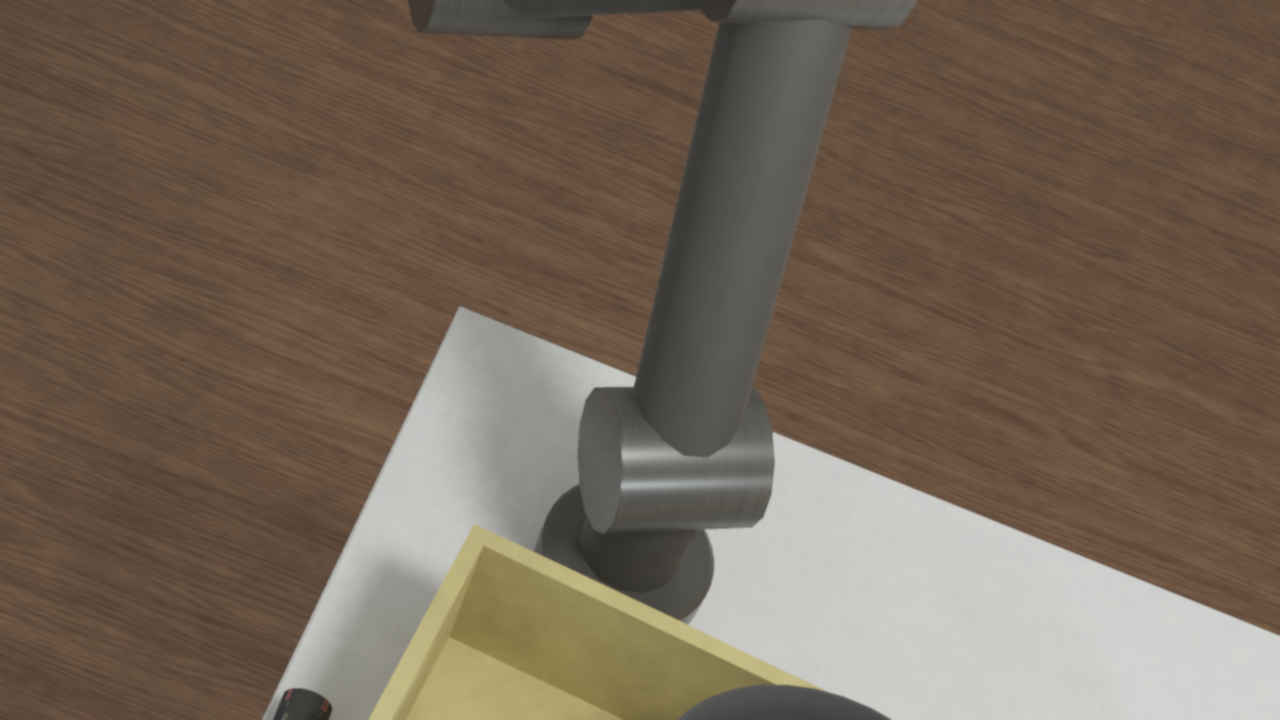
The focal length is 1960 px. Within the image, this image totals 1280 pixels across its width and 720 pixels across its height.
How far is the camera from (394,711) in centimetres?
114.0

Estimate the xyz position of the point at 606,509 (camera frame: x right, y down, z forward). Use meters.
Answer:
(-0.021, 0.095, 1.241)

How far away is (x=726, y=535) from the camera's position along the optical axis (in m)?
1.43

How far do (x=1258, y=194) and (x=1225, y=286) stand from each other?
0.799 feet

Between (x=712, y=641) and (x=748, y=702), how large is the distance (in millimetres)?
77

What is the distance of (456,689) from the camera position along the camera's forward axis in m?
1.29

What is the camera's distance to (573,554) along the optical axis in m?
1.34

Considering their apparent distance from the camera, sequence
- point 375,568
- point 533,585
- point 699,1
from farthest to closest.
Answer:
point 375,568
point 533,585
point 699,1

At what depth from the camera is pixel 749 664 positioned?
1223mm

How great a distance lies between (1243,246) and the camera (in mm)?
3129

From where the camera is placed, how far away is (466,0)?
1.20 m

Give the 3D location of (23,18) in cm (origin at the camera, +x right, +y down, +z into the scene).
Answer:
(-86.3, -47.8, 274.5)

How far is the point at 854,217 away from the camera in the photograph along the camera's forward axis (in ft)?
9.64

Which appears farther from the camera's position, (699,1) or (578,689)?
(578,689)

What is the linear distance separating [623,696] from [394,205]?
60.07 inches

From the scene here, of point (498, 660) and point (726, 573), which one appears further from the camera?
point (726, 573)

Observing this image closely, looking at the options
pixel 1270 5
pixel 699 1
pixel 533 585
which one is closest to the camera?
pixel 699 1

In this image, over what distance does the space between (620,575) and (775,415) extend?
4.465ft

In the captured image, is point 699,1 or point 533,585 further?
point 533,585

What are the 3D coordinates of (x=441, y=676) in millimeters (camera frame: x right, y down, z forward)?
(-131, 209, 1294)

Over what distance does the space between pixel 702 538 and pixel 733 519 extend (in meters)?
0.12

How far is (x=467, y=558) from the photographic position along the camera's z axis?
1216mm

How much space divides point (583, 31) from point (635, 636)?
0.38 metres
